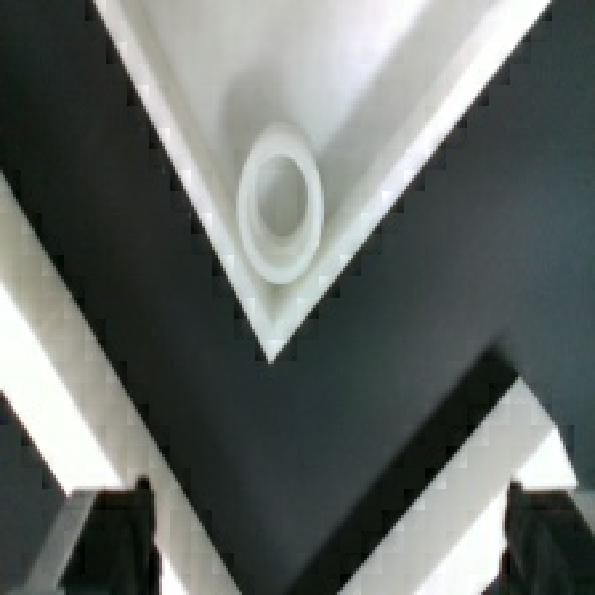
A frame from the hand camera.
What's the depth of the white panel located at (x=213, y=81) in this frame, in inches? 6.8 in
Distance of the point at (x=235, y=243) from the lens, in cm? 15.9 cm
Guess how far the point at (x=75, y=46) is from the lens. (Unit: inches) 6.7 in
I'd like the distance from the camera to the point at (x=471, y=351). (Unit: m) 0.198 m
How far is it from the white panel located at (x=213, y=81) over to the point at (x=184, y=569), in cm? 11.9 cm
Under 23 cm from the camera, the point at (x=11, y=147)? yes
